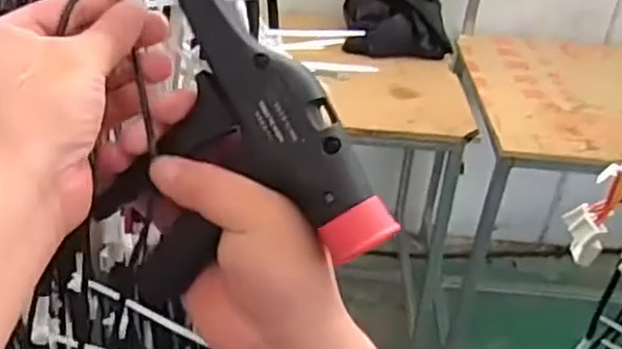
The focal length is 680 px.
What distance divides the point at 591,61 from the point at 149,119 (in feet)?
5.056

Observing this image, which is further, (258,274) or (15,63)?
(258,274)

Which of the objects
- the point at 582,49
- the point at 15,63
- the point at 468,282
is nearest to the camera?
the point at 15,63

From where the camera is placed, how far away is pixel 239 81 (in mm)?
334

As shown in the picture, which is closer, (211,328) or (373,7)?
(211,328)

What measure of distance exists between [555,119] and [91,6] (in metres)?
1.206

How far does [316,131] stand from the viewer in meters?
0.325

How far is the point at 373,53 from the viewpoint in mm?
1597

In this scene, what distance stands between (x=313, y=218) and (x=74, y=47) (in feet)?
0.453

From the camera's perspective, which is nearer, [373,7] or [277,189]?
[277,189]

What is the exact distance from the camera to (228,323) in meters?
0.343

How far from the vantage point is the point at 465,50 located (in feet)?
5.401

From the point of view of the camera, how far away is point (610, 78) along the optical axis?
63.95 inches

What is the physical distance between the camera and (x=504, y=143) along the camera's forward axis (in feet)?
4.349

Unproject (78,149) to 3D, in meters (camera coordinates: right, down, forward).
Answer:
(-0.104, -0.011, 0.299)

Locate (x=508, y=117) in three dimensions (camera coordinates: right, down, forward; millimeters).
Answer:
(397, -117, 1381)

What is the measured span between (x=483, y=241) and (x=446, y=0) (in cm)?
62.9

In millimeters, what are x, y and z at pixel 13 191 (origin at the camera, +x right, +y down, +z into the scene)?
(-122, 7, 273)

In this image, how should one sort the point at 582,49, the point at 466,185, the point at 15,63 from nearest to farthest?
1. the point at 15,63
2. the point at 466,185
3. the point at 582,49

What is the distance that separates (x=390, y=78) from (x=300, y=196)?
1193 mm

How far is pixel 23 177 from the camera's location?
27.6 cm

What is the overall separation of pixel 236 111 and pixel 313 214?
64 mm

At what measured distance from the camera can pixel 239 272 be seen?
0.330m
